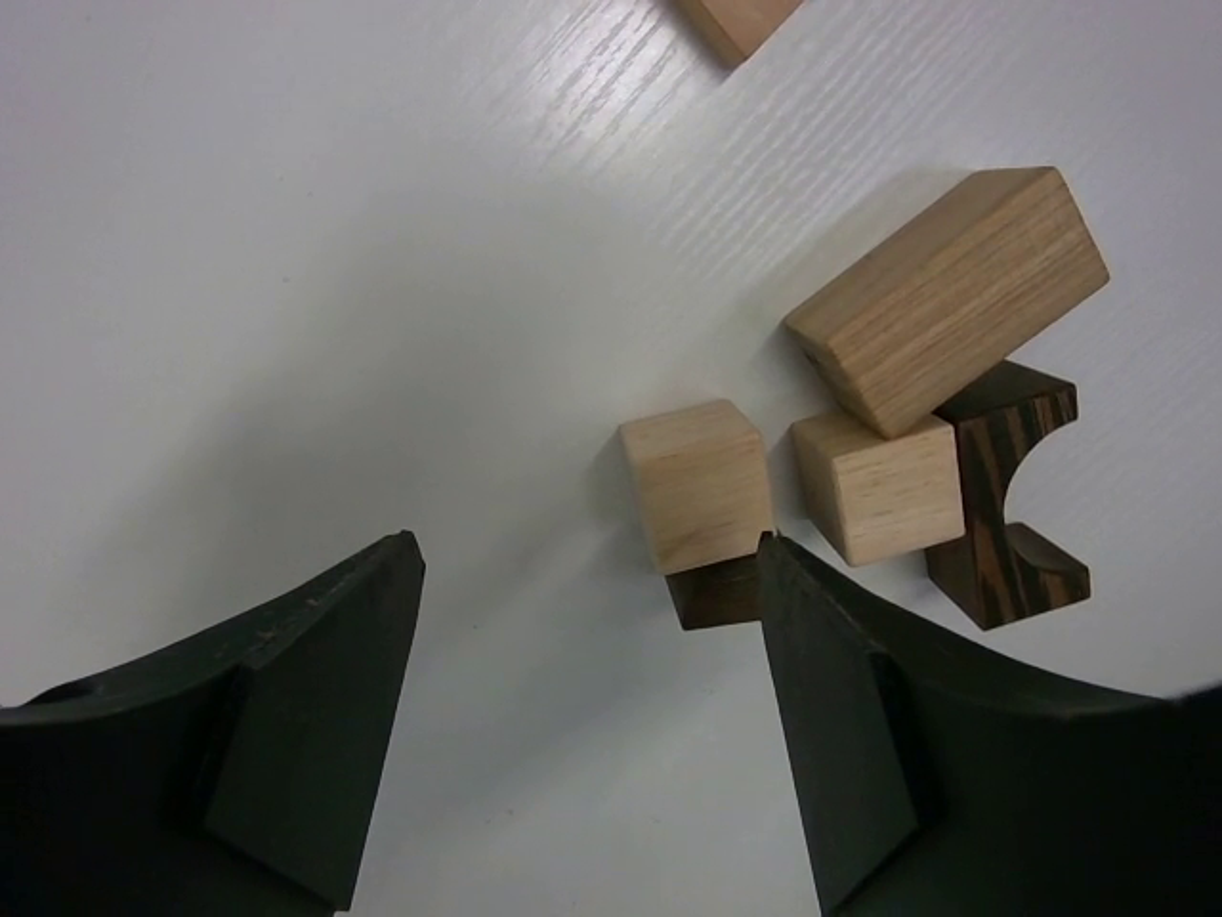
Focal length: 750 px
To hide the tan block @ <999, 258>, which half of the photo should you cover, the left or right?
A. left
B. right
B.
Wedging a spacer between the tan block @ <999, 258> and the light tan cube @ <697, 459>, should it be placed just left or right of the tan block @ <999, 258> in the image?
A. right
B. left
B.
